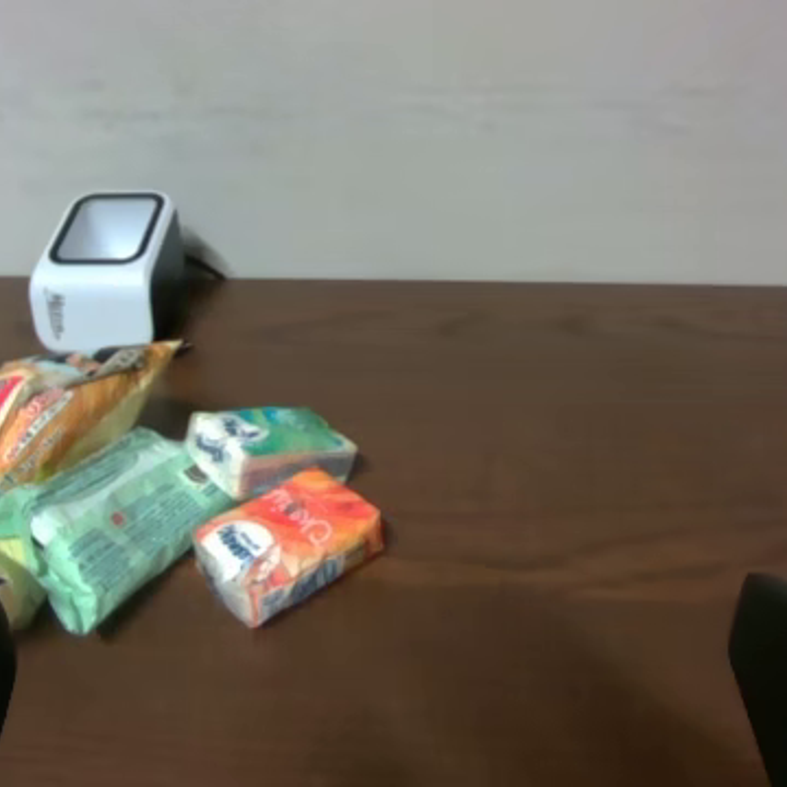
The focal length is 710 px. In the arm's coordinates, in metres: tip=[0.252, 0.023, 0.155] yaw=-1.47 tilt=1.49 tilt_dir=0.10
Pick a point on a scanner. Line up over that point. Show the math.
Scanner: pixel (101, 267)
Going straight down, the gripper lands: below the picture
Offset right in the picture ≈ -0.181 m
Offset up in the picture ≈ 0.402 m
Picture right, in the arm's axes = (cos(yaw), sin(yaw)) = (cos(-1.47), sin(-1.47)) = (0.101, -0.995)
Picture up, in the arm's axes = (-sin(yaw), cos(yaw)) = (0.995, 0.101)
Move = offset right × picture right + offset up × picture up = -0.181 × (0.101, -0.995) + 0.402 × (0.995, 0.101) = (0.382, 0.221) m
Goal = tip + move = (0.252, 0.023) + (0.382, 0.221) = (0.634, 0.244) m
Length of the move = √(0.382² + 0.221²) = 0.441 m
Lined up before moving (within 0.02 m)? 0.441 ≥ 0.02, so no
